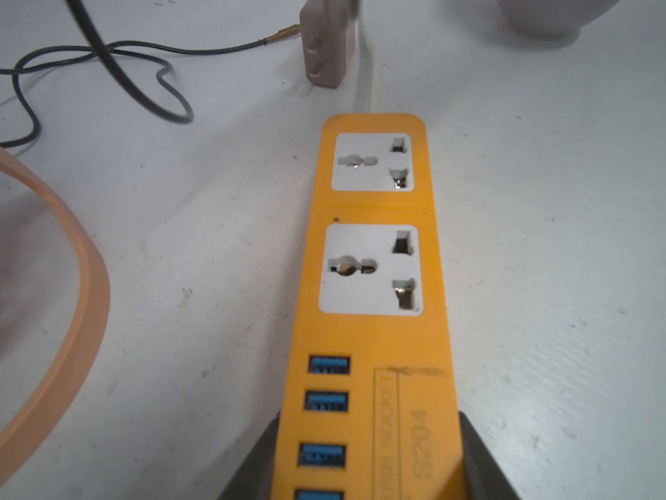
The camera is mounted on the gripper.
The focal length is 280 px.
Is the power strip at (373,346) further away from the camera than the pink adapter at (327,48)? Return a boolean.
False
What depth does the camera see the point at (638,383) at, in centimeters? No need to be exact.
Approximately 12 centimeters
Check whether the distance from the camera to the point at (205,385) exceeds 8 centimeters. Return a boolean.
True
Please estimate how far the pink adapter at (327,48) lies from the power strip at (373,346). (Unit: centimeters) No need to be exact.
Approximately 19 centimeters
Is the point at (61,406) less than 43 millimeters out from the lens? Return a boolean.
False
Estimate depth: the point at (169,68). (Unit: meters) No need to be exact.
Approximately 0.22 meters
